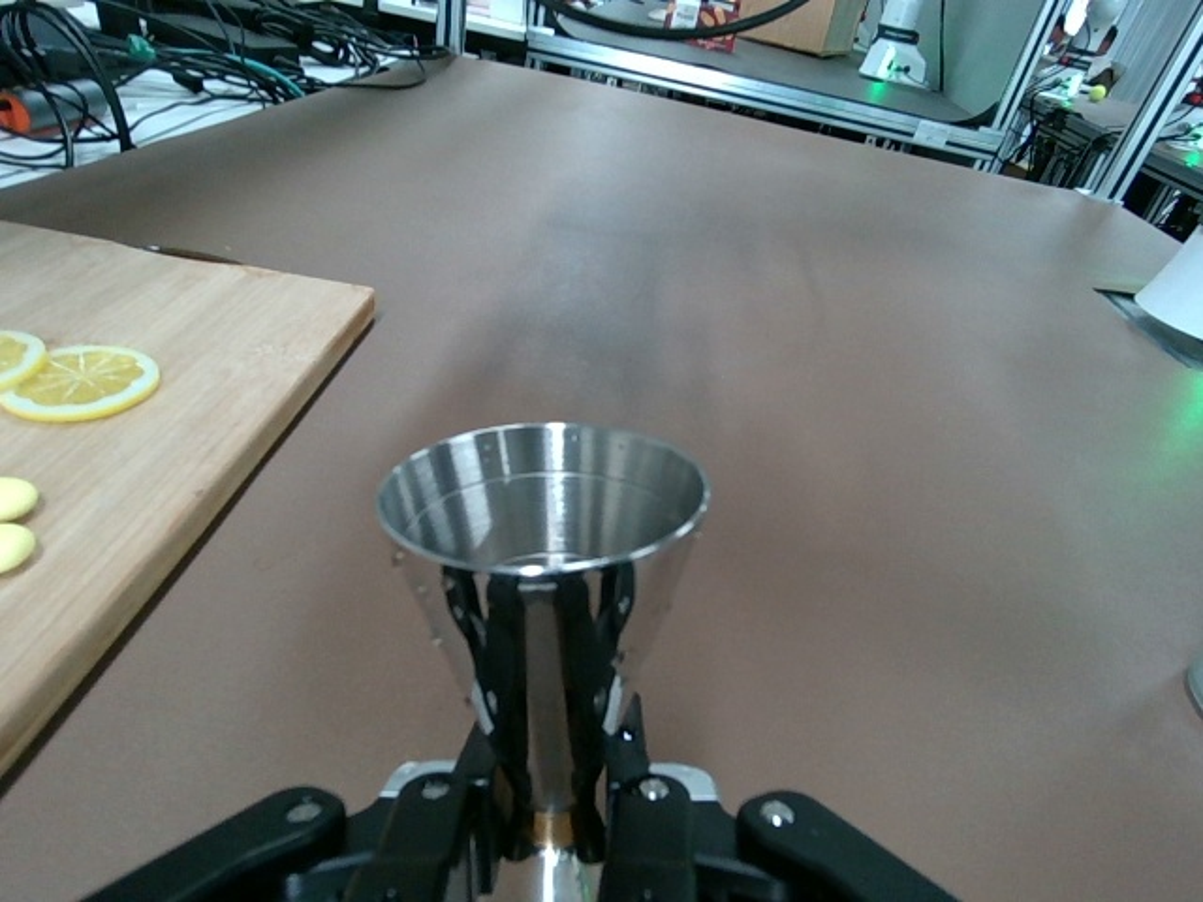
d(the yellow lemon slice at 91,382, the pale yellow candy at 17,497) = 82 mm
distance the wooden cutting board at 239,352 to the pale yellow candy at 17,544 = 149 mm
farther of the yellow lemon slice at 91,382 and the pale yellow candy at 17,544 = the yellow lemon slice
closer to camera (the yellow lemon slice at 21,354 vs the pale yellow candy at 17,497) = the pale yellow candy
